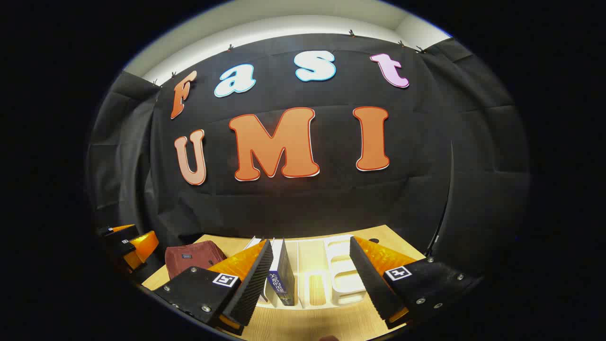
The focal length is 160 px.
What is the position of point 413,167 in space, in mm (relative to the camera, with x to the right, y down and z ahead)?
(544, -38, 613)

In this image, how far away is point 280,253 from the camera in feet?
1.020

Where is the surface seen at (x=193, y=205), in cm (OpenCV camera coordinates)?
(-57.3, 18.1, 62.7)

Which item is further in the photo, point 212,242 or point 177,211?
point 177,211

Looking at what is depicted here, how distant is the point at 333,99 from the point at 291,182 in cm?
42.7

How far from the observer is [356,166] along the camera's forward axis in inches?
23.86

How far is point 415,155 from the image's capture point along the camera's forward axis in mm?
597

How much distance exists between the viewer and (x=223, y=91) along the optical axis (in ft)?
1.706

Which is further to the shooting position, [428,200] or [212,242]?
[428,200]

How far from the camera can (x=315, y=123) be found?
0.565 metres

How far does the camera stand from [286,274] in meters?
0.306

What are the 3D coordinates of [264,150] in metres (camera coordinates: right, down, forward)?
(-0.153, -0.107, 0.585)

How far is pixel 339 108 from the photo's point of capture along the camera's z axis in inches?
21.70

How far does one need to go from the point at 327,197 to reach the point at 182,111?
2.873 ft

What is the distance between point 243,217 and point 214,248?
0.801ft

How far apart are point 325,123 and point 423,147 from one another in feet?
1.750

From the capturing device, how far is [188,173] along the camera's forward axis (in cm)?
60.0

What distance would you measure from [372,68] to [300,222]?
36.72 inches

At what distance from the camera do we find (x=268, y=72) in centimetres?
51.2

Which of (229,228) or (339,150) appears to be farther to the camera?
(229,228)

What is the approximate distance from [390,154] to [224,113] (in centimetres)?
76.2
